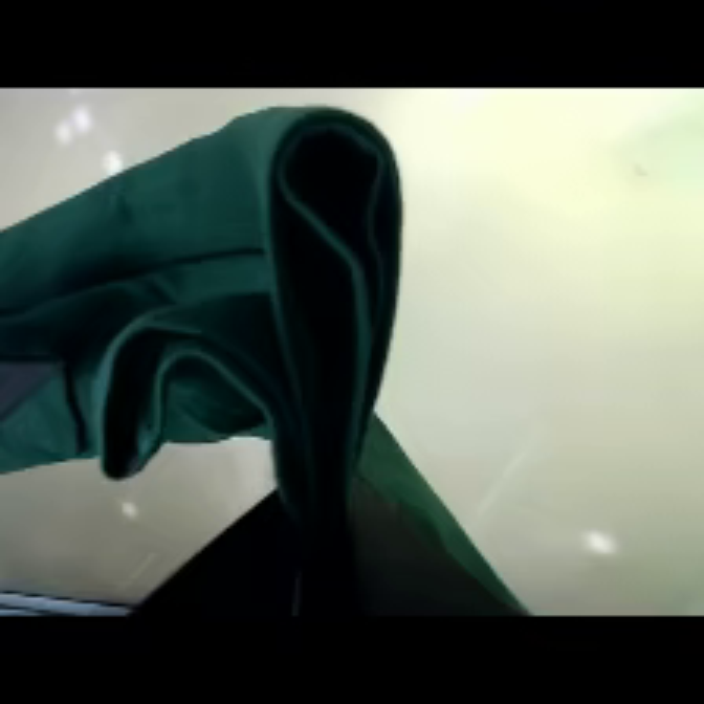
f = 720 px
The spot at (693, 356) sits thirty-one centimetres from the camera.
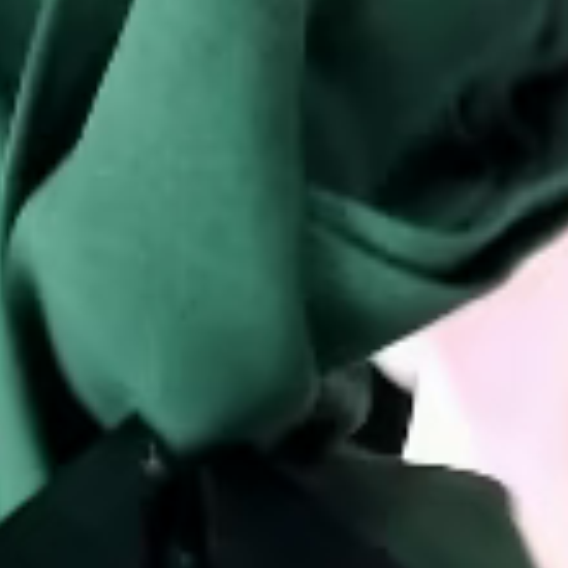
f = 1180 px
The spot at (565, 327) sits thirty-one centimetres from the camera.
